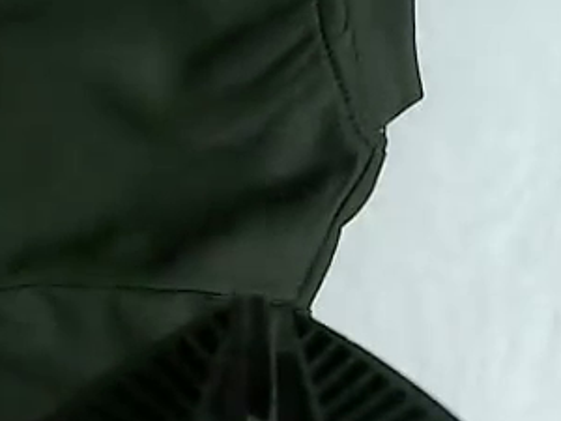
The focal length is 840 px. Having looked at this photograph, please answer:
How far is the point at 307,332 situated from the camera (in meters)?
0.126

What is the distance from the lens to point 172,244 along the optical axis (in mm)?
238

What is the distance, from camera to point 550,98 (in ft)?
0.802

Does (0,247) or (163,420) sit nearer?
(163,420)

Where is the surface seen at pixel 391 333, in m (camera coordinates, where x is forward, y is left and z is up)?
(0.257, -0.034, -0.038)

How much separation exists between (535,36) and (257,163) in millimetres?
89

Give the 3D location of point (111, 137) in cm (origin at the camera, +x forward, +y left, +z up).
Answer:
(23.3, 4.6, 2.0)

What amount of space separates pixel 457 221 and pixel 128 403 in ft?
0.532

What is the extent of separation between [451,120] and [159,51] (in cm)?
8.6

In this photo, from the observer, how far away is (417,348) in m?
0.258

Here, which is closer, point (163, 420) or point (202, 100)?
point (163, 420)

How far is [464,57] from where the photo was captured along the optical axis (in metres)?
0.242

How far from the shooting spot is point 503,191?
24.9 cm

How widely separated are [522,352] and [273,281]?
8.3 centimetres

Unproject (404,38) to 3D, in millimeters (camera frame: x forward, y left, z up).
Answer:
(238, -35, 49)

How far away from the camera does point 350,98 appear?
9.18 inches

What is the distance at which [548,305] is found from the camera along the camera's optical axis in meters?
0.256

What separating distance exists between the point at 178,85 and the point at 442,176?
0.081 m

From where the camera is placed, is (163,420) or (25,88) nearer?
(163,420)

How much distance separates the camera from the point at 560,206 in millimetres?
250

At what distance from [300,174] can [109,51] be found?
62mm
